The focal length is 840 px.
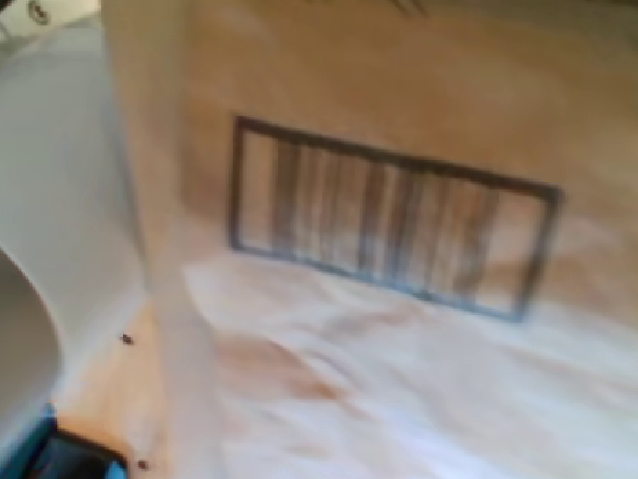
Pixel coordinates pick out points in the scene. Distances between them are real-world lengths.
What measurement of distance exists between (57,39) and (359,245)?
13.6 centimetres

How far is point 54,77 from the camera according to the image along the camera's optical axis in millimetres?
263

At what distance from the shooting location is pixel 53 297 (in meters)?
0.232

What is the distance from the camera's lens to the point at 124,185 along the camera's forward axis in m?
0.258

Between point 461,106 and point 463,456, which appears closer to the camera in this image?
point 461,106

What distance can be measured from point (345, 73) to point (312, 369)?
0.102 meters

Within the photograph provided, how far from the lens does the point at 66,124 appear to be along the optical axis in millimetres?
253

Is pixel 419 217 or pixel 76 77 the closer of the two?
pixel 419 217

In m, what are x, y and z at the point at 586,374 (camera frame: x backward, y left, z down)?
(-0.210, -0.067, 0.034)

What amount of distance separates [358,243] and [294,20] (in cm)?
5.7

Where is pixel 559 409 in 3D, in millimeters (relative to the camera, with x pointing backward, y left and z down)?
(-221, -64, 45)

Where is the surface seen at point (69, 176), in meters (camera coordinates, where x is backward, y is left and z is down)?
(-0.245, 0.072, -0.018)

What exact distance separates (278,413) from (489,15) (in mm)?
157

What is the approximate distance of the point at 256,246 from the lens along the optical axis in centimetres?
22.6

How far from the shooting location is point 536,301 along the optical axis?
0.663 feet

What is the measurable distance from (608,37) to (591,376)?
3.37 inches

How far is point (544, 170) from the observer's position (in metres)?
0.182

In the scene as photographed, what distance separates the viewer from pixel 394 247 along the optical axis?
20.8 cm

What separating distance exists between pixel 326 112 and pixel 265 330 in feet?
0.269

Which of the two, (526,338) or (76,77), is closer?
(526,338)

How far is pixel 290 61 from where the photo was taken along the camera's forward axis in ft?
0.624
